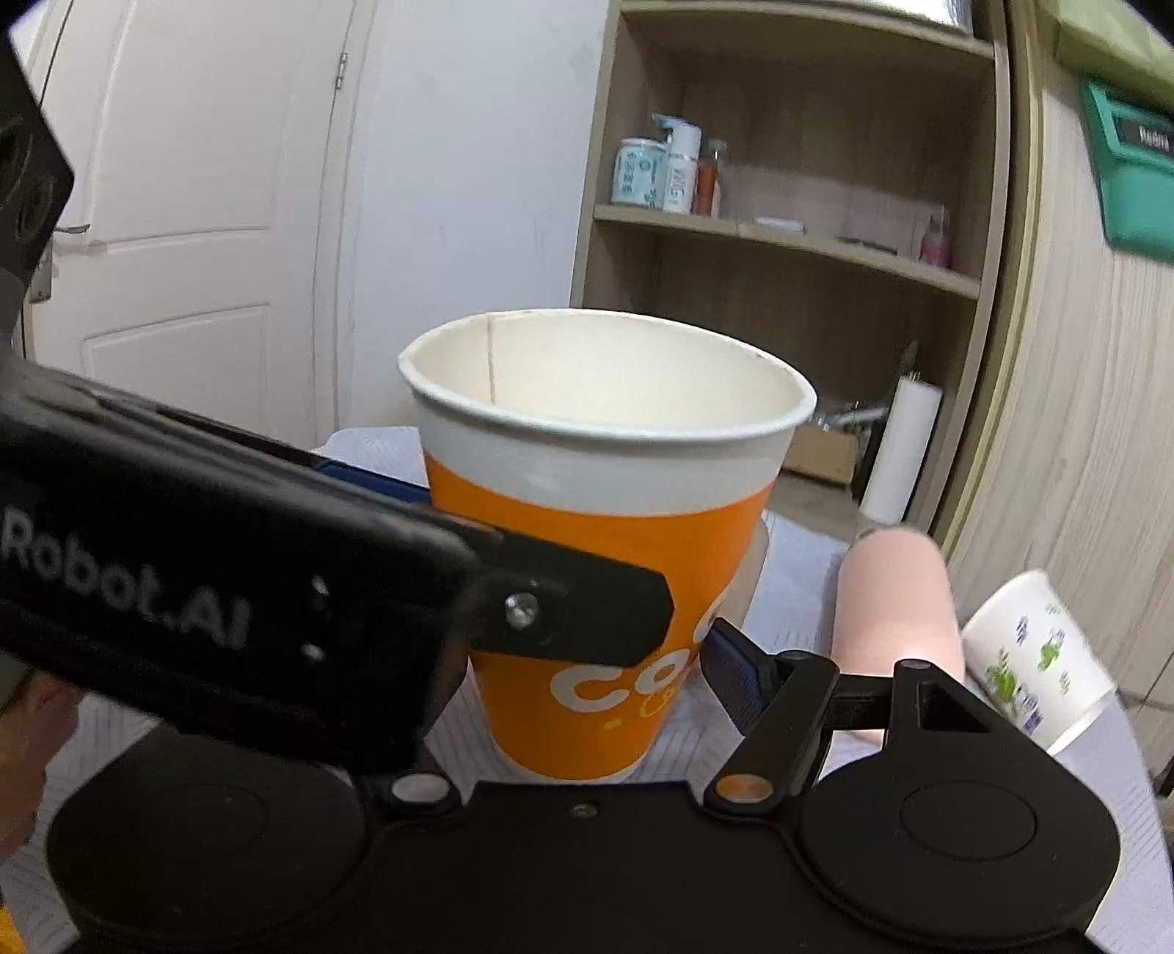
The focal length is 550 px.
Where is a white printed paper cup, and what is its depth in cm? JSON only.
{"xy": [1025, 647], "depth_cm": 18.7}
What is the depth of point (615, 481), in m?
0.082
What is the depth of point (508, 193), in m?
1.009
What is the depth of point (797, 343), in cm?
78.5
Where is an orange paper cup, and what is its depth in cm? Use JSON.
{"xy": [633, 439], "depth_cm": 7.7}
